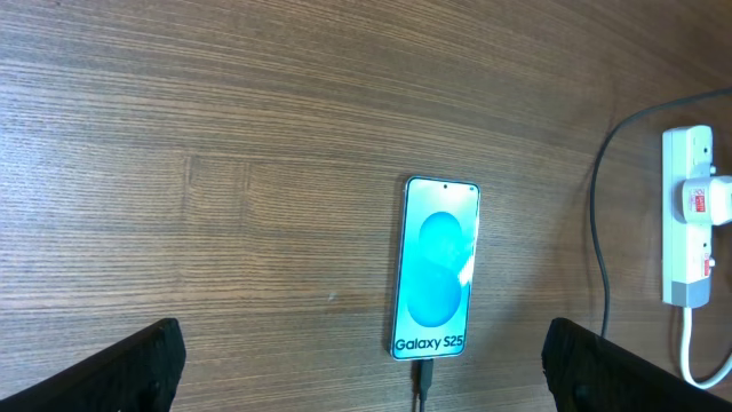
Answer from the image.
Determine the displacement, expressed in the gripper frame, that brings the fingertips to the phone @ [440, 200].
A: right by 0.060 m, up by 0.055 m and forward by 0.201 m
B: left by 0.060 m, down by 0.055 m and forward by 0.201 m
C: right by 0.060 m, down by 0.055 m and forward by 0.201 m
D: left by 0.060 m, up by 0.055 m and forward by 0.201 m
C

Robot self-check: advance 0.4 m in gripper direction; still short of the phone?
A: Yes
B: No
B

